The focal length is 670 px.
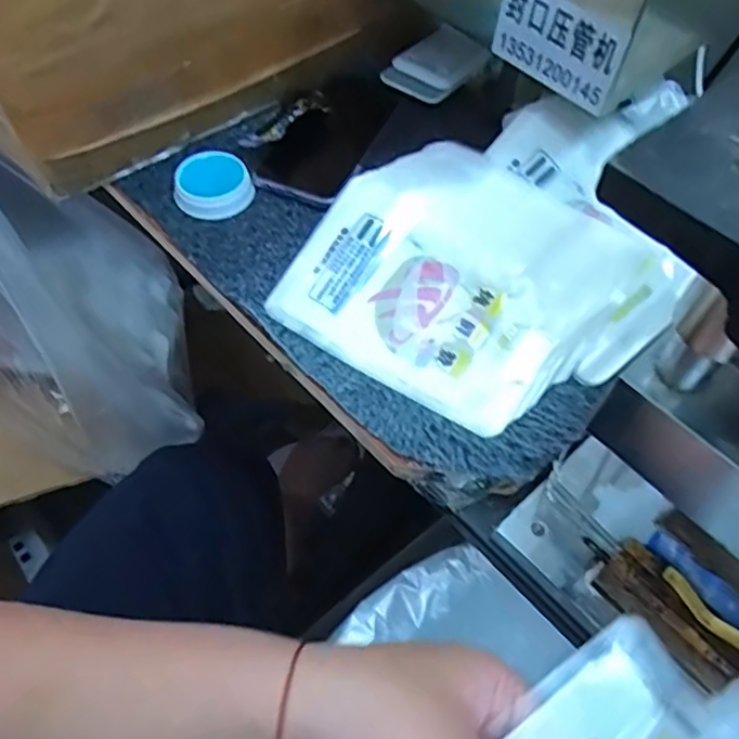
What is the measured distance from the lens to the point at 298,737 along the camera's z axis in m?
0.285

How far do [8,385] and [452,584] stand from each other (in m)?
0.518

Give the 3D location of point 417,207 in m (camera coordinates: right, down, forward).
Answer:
(0.036, -0.120, 0.494)

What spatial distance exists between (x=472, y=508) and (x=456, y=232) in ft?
0.651

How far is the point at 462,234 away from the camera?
48.9 centimetres

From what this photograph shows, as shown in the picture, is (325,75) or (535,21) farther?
(325,75)

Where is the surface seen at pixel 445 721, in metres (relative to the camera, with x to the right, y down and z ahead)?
(0.032, 0.149, 0.283)

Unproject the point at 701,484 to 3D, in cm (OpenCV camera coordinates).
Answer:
(14.4, 5.0, 29.1)

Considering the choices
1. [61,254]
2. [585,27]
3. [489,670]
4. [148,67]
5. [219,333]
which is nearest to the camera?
[489,670]

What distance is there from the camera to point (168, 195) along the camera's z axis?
0.533 meters

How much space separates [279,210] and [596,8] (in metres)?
0.262

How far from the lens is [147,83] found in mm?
506

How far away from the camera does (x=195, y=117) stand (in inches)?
21.59

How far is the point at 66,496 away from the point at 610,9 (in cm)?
69.3

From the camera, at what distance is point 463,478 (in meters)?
0.423

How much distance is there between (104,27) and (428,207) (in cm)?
25.3

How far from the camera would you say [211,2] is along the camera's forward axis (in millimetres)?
491

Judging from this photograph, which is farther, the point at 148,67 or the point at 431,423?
the point at 148,67

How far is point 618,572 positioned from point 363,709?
0.162 meters

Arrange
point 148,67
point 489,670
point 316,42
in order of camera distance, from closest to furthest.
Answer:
point 489,670 → point 148,67 → point 316,42

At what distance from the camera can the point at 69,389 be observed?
0.670m

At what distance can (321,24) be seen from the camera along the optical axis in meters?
0.554

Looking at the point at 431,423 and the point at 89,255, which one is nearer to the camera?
the point at 431,423
